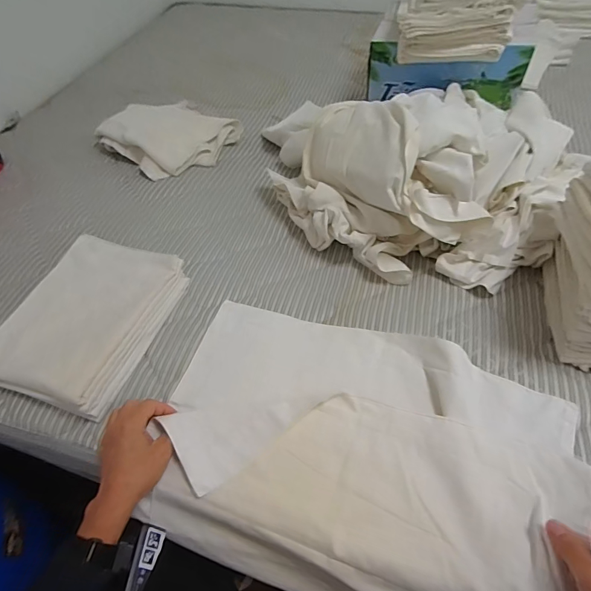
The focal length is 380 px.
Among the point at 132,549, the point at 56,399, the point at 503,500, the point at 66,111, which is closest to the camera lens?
the point at 132,549

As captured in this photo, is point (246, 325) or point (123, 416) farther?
point (246, 325)

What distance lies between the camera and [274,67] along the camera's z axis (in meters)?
1.231

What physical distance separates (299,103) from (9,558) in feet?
4.133

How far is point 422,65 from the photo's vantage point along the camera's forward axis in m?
0.908

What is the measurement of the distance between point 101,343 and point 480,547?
53.0cm

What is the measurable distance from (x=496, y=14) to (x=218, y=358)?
2.705ft

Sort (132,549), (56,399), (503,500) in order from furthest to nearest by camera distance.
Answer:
(56,399) > (503,500) > (132,549)

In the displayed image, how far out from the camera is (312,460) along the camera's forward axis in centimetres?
47.0

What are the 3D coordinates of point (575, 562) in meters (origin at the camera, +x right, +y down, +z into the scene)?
(0.265, 0.255, 0.358)

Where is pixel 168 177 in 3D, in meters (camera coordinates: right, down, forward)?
(-0.278, -0.254, 0.848)

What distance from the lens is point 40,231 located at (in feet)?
2.470

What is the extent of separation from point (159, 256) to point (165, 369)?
192 mm

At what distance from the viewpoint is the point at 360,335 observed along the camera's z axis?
590 millimetres

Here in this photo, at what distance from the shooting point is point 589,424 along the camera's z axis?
49.4cm

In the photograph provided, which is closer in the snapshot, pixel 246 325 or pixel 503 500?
pixel 503 500

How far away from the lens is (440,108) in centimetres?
61.2

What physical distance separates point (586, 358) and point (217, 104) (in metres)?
1.041

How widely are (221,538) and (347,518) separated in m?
0.162

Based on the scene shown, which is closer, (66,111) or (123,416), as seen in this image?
(123,416)

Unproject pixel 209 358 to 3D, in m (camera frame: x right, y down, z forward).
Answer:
(-0.131, 0.096, 0.569)

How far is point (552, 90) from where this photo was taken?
3.631 ft

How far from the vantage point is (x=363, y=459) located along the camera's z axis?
47.2 centimetres
